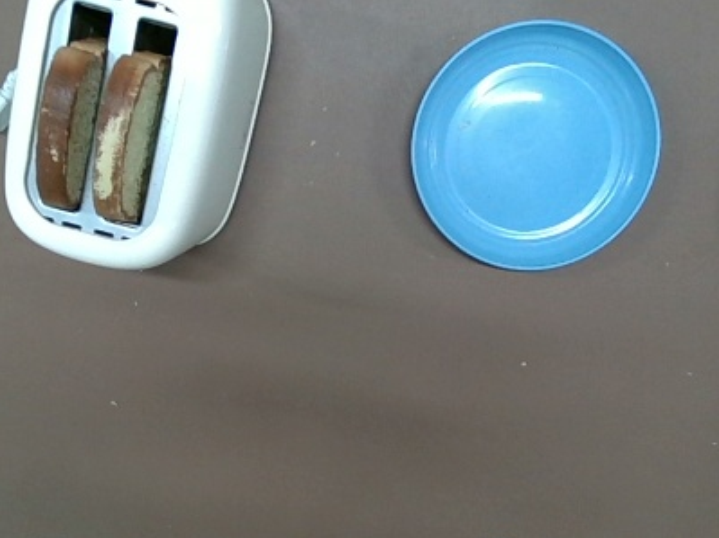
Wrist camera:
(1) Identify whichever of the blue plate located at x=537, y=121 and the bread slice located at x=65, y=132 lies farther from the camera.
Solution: the blue plate
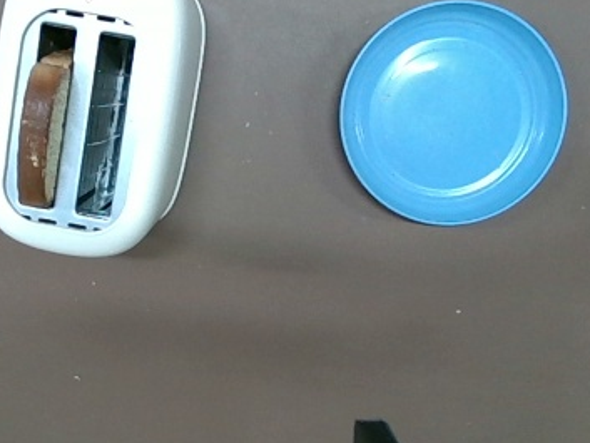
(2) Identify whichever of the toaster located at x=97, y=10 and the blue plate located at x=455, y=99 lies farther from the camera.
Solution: the blue plate
